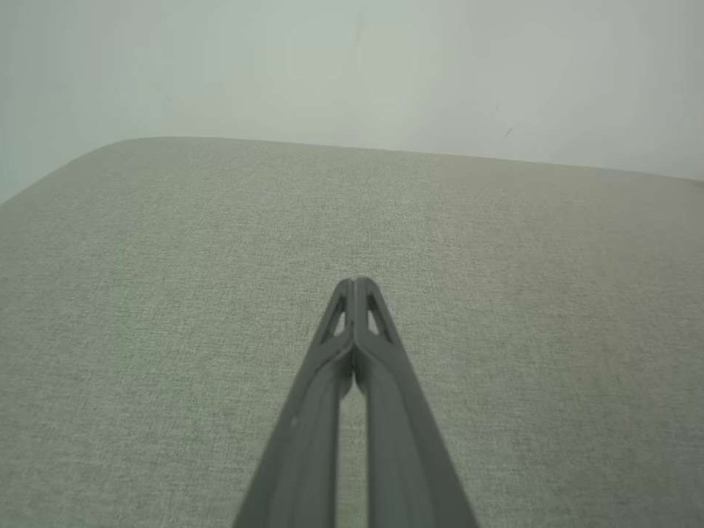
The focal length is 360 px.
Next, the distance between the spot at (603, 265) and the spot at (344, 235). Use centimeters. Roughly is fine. 20 centimeters
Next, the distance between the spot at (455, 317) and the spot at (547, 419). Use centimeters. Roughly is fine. 7 centimeters
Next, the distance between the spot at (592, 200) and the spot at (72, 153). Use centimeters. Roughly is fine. 82 centimeters
